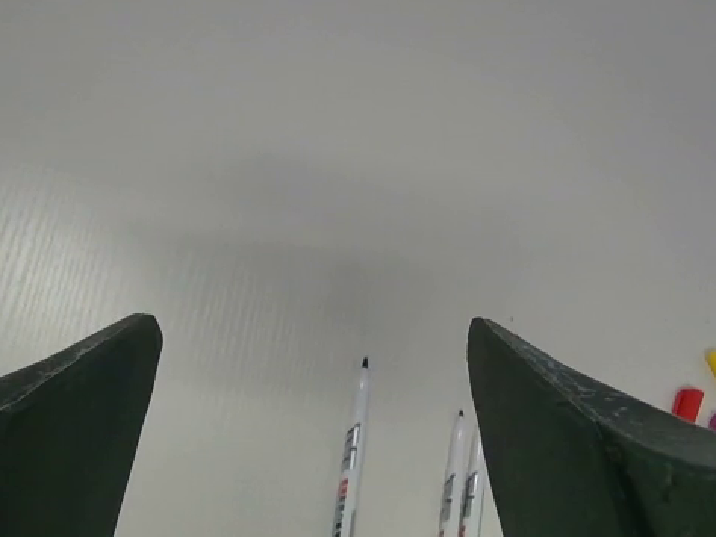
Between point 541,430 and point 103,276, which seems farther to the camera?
point 103,276

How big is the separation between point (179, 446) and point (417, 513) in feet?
0.434

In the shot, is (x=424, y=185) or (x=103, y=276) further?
(x=424, y=185)

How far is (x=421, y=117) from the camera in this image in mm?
417

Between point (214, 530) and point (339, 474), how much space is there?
0.070 metres

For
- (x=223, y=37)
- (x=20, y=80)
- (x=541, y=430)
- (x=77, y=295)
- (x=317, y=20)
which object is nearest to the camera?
(x=541, y=430)

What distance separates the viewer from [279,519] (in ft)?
0.987

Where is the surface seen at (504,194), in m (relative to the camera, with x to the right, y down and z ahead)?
(0.102, -0.052, 0.417)

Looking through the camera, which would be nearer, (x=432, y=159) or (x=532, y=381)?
(x=532, y=381)

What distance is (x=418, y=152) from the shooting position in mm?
406

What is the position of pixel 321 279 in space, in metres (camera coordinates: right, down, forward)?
(-0.022, 0.006, 0.352)

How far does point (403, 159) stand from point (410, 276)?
8.3 centimetres

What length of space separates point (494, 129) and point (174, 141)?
227 millimetres

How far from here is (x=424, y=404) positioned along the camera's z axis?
1.136 feet

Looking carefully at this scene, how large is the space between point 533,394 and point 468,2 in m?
0.442

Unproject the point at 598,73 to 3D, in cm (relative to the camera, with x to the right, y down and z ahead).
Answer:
(19.8, -16.1, 49.1)

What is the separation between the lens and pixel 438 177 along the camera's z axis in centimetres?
40.4

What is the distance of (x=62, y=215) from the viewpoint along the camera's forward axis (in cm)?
31.7

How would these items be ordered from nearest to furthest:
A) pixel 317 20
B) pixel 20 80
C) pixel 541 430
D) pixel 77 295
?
pixel 541 430, pixel 77 295, pixel 20 80, pixel 317 20

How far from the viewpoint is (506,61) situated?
46.2 centimetres

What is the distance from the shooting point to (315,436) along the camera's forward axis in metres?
0.321

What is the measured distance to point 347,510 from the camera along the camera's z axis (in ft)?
1.013
